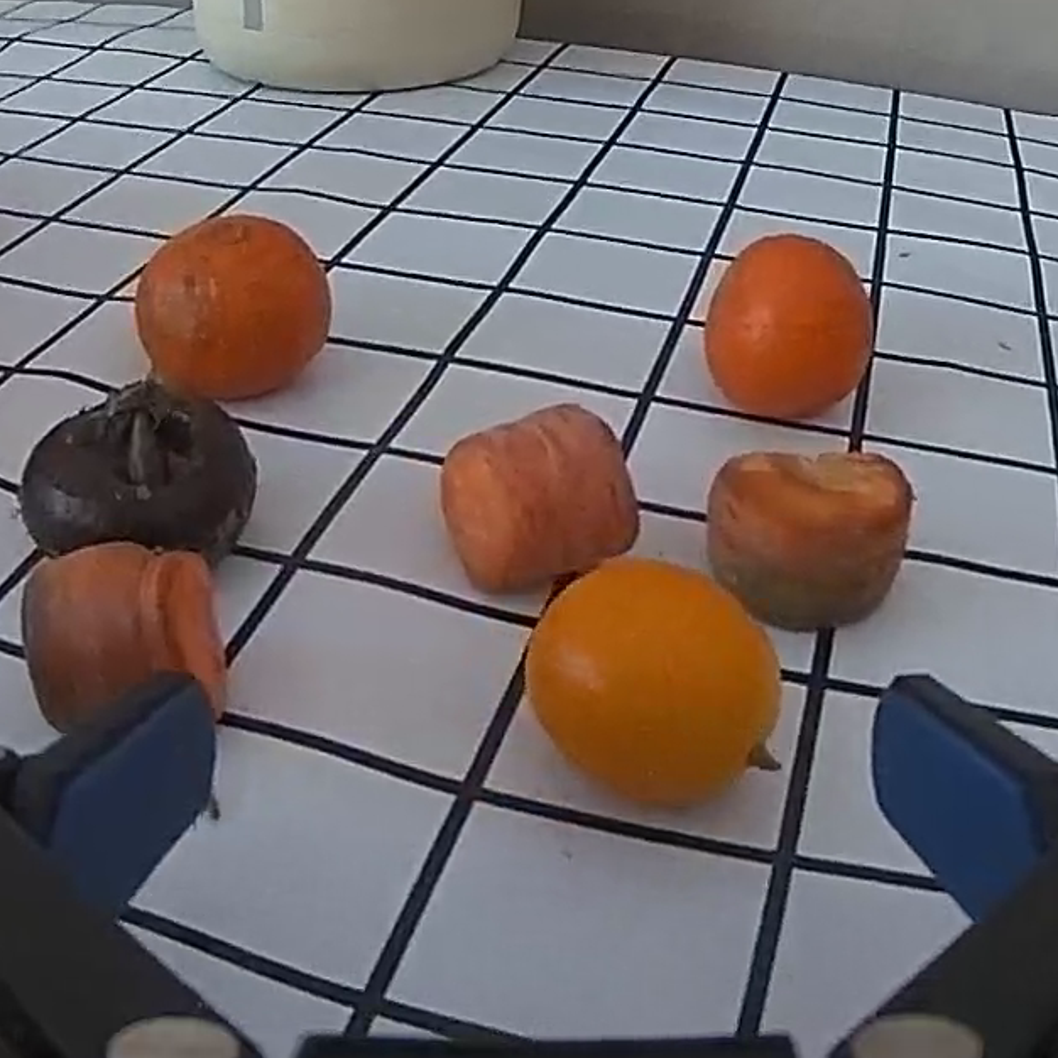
Query: If the smooth orange fruit at (649, 676) slid into the dark wrinkled fruit at (152, 470), which way would the dark wrinkled fruit at (152, 470) get knocked from the camera's view, left or right? Answer in JSON.
Result: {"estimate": "left"}
Query: If I exchange the positions of the dark wrinkled fruit at (152, 470) and the smooth orange fruit at (649, 676), which way does the smooth orange fruit at (649, 676) travel in this photo, left or right? Answer in JSON.
Result: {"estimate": "left"}
